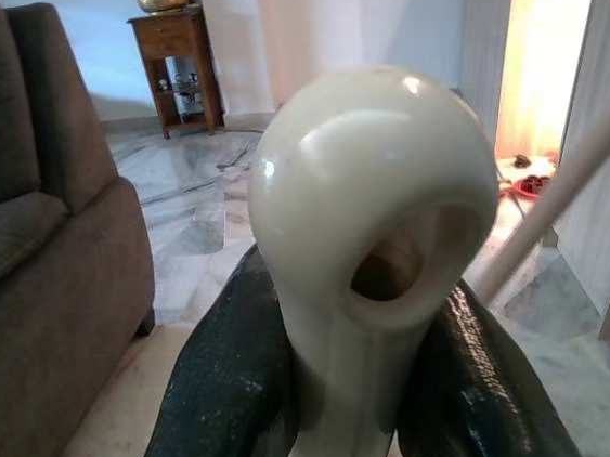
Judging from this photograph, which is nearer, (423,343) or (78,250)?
(423,343)

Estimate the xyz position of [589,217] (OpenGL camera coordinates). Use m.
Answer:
(0.665, 0.027, -1.023)

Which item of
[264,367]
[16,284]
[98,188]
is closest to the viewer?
[264,367]

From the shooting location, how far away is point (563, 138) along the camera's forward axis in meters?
1.151

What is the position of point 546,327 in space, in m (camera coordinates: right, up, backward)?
(0.575, -0.236, -1.045)

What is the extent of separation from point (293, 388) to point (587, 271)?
1184 mm

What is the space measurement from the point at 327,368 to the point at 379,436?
0.026 metres

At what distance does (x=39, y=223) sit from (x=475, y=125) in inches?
34.49

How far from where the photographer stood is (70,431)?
2.776ft

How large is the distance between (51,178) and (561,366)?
111.3 cm

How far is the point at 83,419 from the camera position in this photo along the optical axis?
0.989 m

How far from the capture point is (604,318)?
95.4 centimetres

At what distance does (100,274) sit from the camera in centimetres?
89.3

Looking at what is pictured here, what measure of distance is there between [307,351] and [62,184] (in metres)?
0.918

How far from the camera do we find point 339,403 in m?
0.068

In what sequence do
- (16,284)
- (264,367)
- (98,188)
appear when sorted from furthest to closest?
1. (98,188)
2. (16,284)
3. (264,367)

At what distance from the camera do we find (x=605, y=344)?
973mm

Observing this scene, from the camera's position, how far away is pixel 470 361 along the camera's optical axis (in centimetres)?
6.4

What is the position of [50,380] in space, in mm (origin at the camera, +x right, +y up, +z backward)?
(-451, -270, -780)

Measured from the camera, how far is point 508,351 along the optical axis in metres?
0.068

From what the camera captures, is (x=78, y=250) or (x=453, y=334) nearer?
(x=453, y=334)

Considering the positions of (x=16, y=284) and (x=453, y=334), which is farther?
(x=16, y=284)

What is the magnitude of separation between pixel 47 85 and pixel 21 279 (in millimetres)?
363
